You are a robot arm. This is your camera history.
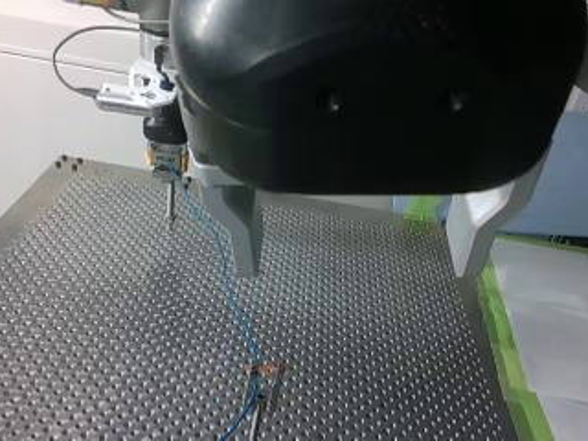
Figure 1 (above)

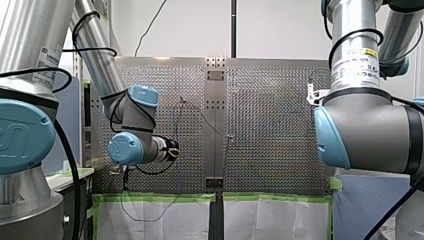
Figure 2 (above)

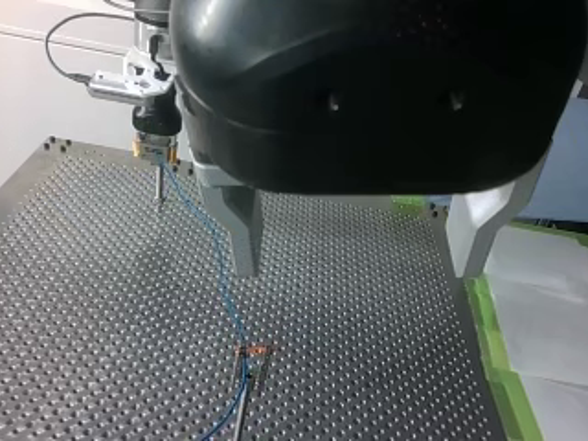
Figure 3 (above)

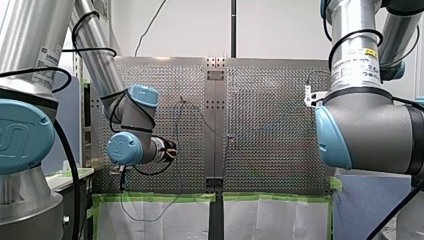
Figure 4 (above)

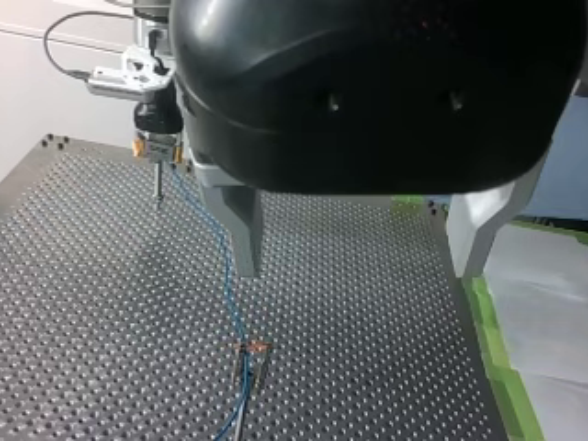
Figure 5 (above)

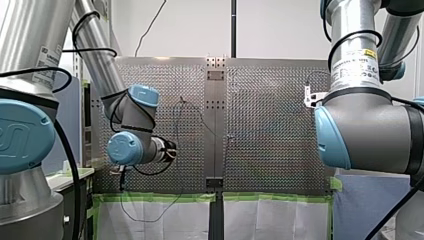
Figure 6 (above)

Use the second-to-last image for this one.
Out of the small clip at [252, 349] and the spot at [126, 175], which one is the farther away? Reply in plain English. That's the spot at [126, 175].
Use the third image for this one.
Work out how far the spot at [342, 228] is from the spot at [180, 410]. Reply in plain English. About 48.3 centimeters, straight-line.
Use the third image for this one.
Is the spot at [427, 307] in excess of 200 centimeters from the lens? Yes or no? no
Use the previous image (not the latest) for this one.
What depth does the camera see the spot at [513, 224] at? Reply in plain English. Close to 114.8 centimeters.
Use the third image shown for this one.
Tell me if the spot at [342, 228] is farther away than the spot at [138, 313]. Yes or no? yes
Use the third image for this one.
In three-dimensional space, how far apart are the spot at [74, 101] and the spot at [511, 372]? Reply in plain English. The distance is about 132.7 centimeters.
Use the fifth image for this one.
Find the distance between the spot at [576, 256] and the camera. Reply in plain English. Roughly 108.8 centimeters.
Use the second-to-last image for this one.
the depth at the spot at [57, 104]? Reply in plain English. Maybe 158.6 centimeters.
